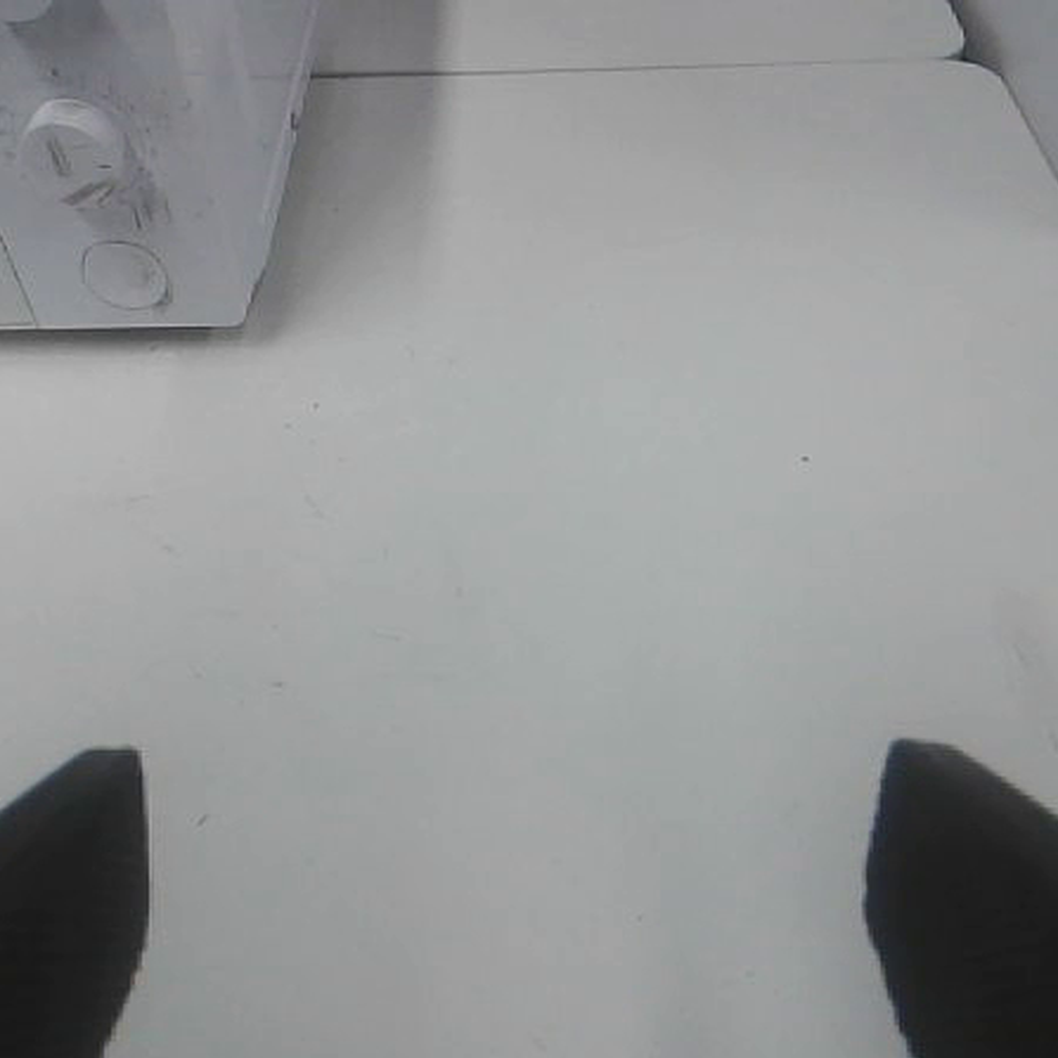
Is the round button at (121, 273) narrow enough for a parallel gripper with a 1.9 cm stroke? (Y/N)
N
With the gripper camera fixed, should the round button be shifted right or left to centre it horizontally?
right
